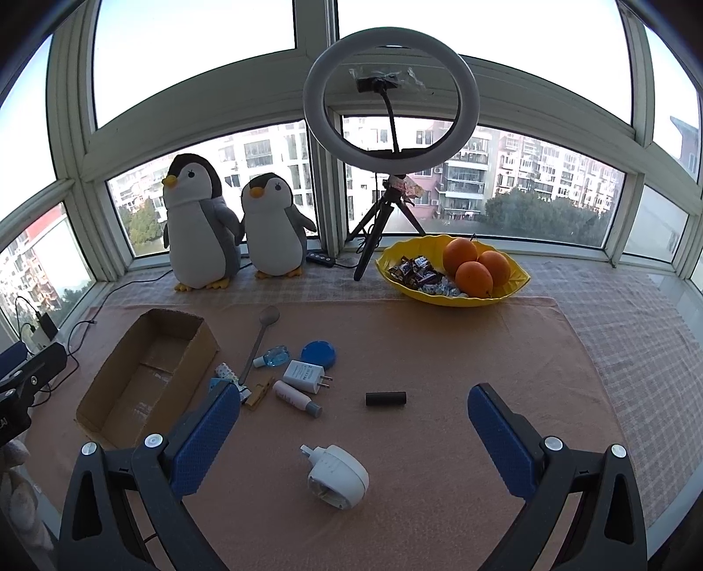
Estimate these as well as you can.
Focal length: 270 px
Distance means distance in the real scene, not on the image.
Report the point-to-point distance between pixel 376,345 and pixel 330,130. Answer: 339 mm.
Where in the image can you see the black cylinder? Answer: 385,399
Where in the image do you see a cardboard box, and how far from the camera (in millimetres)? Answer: 145,373, 365 mm
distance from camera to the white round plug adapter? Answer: 218 mm.
